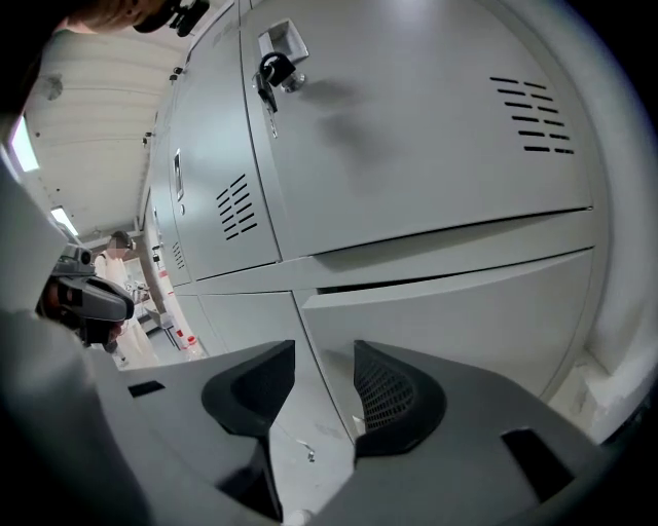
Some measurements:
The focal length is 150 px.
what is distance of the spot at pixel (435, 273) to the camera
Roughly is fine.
Roughly 9 cm.
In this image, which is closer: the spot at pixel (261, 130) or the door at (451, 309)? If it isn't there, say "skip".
The door at (451, 309).
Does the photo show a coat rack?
No.
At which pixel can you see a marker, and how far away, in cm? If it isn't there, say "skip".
skip
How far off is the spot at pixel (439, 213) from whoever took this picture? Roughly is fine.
Roughly 8 cm.
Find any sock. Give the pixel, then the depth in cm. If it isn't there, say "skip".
skip
